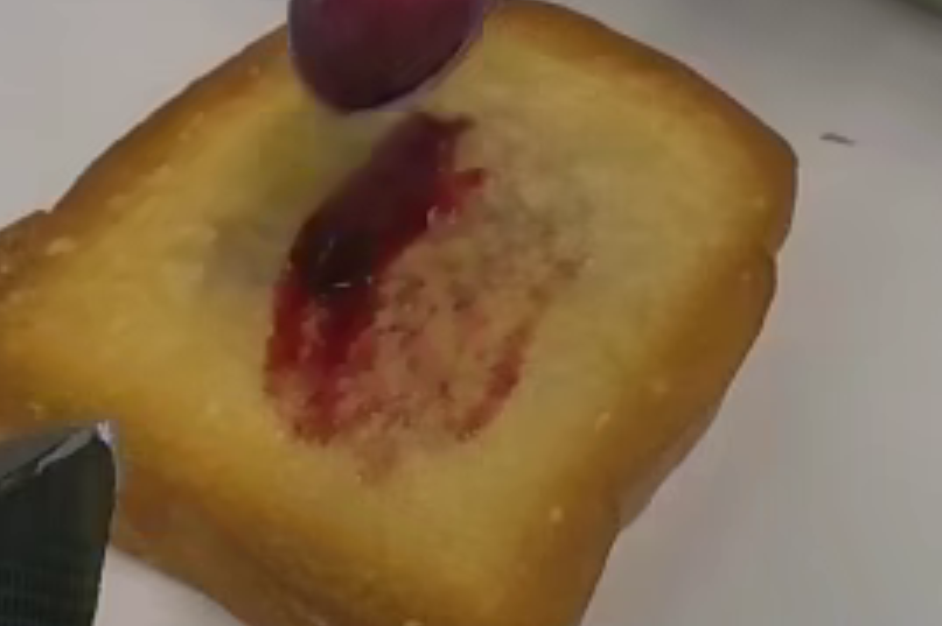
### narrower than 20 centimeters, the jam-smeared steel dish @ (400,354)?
Yes.

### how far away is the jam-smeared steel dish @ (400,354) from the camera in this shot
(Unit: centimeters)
20.8 centimeters.

